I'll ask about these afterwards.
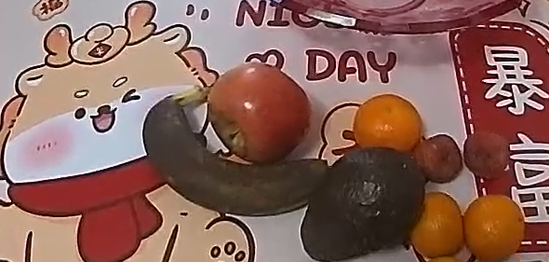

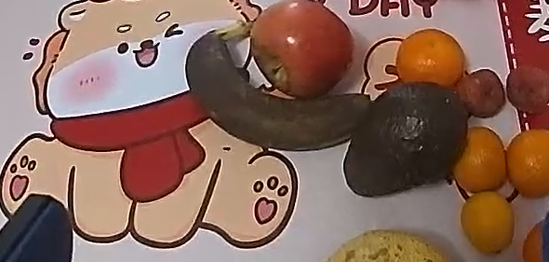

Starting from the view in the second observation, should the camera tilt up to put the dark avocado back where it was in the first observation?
Yes.
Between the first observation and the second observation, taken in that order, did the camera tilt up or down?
Down.
